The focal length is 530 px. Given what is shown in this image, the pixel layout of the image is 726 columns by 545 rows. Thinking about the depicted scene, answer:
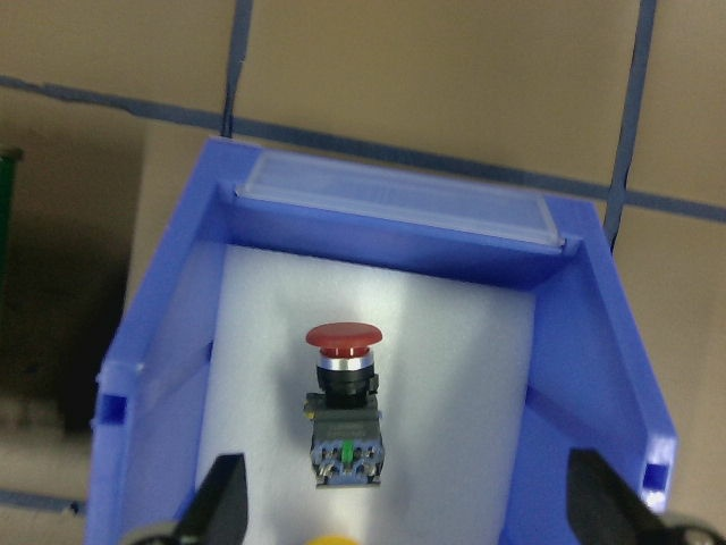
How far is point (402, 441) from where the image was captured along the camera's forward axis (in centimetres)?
28.9

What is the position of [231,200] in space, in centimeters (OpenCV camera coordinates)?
(-6.1, -3.3, 24.1)

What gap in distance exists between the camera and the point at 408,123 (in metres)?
0.313

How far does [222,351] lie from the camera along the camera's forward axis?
280 millimetres

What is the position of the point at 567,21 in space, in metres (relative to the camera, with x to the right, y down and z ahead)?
(0.121, -0.150, 0.314)

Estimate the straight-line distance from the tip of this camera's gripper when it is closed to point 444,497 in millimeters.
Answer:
151

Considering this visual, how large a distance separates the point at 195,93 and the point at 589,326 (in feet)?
0.808

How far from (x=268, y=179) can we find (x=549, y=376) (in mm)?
170

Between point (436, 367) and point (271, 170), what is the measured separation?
0.444ft

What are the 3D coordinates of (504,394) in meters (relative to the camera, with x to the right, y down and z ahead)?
(0.077, 0.067, 0.291)

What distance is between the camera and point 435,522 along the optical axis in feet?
0.959

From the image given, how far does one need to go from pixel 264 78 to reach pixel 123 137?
0.291 ft

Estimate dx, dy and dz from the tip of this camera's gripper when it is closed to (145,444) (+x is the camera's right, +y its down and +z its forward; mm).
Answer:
(-92, 5, 33)

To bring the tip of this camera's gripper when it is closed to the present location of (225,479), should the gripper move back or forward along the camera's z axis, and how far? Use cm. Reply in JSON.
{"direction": "back", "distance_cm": 3.2}

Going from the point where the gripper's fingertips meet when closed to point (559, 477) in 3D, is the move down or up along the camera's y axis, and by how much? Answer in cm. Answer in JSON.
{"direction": "down", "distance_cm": 3.8}

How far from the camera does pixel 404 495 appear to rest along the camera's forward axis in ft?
0.954

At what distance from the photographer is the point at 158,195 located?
30.7 centimetres

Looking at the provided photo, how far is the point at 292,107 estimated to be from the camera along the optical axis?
309 millimetres

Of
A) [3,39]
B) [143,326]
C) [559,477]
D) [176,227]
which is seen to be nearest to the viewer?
[143,326]

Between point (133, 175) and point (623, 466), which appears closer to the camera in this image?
point (623, 466)

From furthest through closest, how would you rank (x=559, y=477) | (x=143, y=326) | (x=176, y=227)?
(x=559, y=477) → (x=176, y=227) → (x=143, y=326)

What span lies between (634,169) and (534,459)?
183 millimetres

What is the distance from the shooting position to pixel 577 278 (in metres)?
0.252

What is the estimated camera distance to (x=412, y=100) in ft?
1.024

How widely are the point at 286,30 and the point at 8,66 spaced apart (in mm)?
160

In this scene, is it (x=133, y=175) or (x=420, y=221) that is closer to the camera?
(x=420, y=221)

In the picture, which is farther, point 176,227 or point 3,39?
point 3,39
